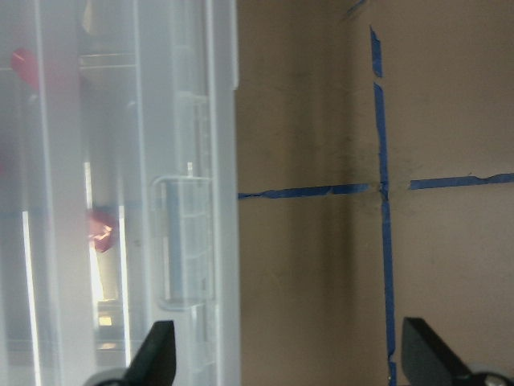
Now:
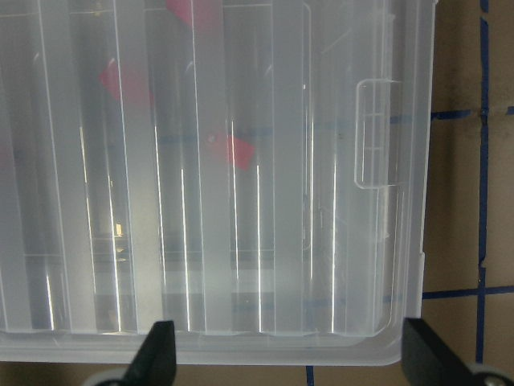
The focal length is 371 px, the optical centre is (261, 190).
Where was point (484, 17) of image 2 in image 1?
[378, 82]
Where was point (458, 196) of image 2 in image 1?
[360, 280]
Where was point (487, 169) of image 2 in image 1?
[390, 250]
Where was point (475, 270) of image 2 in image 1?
[385, 366]
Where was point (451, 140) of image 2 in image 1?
[348, 217]
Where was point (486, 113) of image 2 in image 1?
[386, 188]
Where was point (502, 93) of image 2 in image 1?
[402, 165]
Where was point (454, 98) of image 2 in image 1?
[348, 170]
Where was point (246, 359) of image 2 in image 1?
out of view
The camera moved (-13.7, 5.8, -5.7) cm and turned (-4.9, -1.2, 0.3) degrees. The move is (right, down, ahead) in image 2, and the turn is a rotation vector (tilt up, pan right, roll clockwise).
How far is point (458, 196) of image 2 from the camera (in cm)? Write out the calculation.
Match in image 1: (360, 280)
Lens distortion: small
Without the rotation = (360, 280) rotated by (4.9, 1.2, -0.3) degrees = (367, 247)
Disparity in x = 367 − 458 = -91 px
Pixels from centre = 367 − 261 = 106 px
Depth = (focal length × move right − pixels from centre × move ahead) ÷ disparity = (371 × (-13.7) − 106 × (-5.7)) ÷ (-91) = (-5082.7 − (-604.2)) ÷ (-91) = -4478.5 ÷ (-91) = 49.2 cm
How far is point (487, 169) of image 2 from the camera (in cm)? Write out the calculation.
Match in image 1: (390, 250)
Lens distortion: small
Without the rotation = (390, 250) rotated by (4.9, 1.2, -0.3) degrees = (398, 217)
Disparity in x = 398 − 487 = -89 px
Pixels from centre = 398 − 261 = 137 px
Depth = (focal length × move right − pixels from centre × move ahead) ÷ disparity = (371 × (-13.7) − 137 × (-5.7)) ÷ (-89) = (-5082.7 − (-780.9)) ÷ (-89) = -4301.8 ÷ (-89) = 48.3 cm
